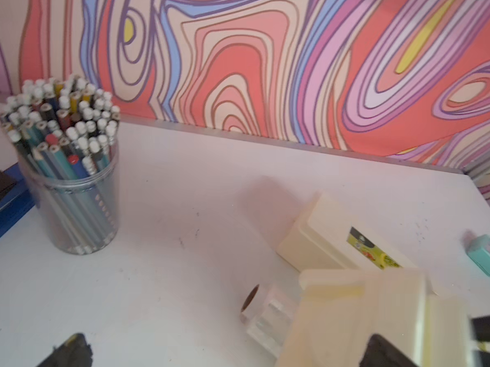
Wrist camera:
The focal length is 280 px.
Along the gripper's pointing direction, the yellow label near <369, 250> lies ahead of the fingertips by 257 millimetres.
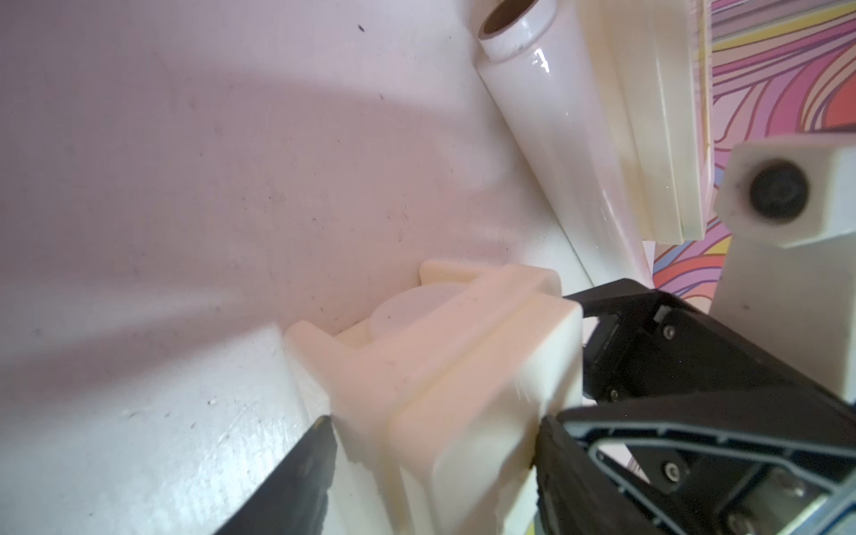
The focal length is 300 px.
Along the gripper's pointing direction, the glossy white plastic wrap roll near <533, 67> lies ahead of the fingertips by 119 millimetres.
